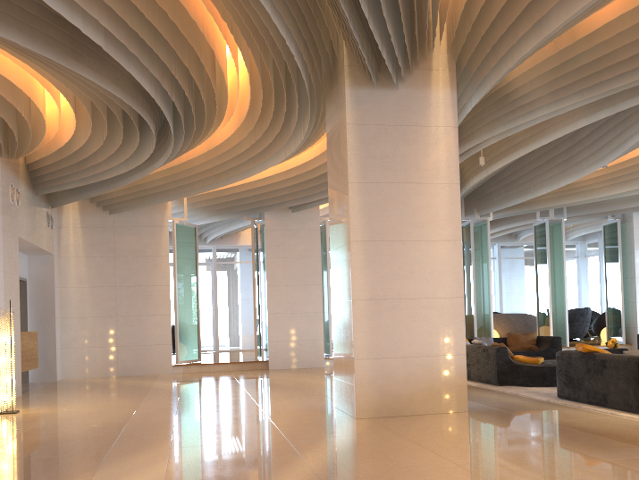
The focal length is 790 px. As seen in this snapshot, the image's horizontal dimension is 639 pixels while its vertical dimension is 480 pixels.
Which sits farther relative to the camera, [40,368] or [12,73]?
[40,368]

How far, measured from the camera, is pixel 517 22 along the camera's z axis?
7359 millimetres

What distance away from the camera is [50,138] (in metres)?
12.9

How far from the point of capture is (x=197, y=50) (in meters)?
8.44

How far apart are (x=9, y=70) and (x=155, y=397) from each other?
4950 millimetres

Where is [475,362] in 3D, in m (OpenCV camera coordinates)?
(2.41, 1.88, 11.98)

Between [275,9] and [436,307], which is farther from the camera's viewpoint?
[436,307]

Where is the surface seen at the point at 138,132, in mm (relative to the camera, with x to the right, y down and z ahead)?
(-2475, -1458, 11297)

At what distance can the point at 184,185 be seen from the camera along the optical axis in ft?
50.4

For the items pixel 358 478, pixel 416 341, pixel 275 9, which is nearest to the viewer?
pixel 358 478

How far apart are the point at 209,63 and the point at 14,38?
2536 mm

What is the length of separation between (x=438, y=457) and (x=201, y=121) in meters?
7.14

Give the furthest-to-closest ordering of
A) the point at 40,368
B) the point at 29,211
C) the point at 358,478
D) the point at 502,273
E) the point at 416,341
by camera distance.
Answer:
the point at 502,273 → the point at 40,368 → the point at 29,211 → the point at 416,341 → the point at 358,478

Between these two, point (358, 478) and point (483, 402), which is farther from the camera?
point (483, 402)

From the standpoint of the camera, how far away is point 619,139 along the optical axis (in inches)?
466

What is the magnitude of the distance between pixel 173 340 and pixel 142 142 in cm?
781

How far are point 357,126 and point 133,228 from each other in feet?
33.8

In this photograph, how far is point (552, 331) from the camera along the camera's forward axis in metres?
19.1

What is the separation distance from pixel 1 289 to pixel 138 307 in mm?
5596

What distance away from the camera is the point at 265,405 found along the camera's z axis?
32.9 ft

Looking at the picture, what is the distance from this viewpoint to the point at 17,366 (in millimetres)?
12986

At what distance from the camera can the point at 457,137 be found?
873 cm

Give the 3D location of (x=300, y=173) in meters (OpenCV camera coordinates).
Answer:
(-0.35, -1.27, 15.57)
